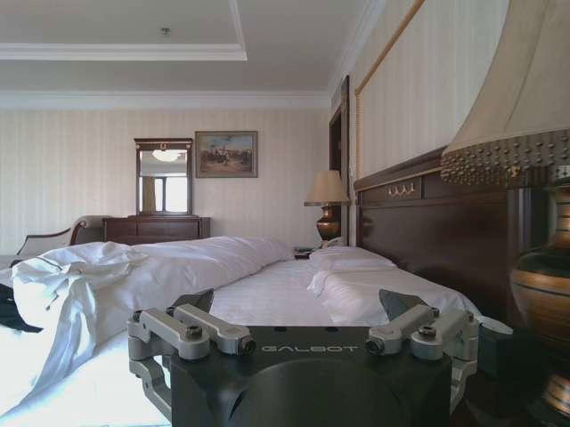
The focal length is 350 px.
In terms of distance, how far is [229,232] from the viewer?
4310 millimetres

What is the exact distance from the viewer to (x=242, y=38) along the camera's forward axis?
10.045ft

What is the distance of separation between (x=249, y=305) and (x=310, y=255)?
1.18 m

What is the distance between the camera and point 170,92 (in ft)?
13.95

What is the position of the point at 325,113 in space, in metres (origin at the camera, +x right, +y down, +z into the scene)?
(0.548, -1.277, 4.313)

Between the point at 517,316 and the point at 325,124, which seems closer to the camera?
the point at 517,316

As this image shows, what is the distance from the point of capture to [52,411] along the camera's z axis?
722mm

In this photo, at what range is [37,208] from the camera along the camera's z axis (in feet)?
13.93

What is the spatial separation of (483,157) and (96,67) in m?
4.01

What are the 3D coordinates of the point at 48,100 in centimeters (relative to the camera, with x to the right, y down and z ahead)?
(-285.5, -142.2, 424.5)

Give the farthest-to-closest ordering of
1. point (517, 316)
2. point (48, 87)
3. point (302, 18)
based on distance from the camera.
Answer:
point (48, 87) → point (302, 18) → point (517, 316)

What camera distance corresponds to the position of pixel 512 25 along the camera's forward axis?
505 millimetres

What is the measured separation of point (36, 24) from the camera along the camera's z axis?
9.692ft

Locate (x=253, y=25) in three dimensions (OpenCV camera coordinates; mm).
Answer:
(-224, -1545, 2798)

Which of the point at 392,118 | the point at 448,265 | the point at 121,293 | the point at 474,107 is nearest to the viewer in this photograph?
the point at 474,107

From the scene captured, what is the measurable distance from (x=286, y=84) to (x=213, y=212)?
1752 millimetres

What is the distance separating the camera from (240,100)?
14.104ft

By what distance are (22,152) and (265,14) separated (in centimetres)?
352.1

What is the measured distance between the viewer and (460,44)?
4.164ft

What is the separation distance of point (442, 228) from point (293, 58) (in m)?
2.63

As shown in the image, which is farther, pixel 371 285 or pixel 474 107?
pixel 371 285

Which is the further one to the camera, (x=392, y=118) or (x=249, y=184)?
(x=249, y=184)

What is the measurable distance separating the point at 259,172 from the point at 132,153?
1.58m
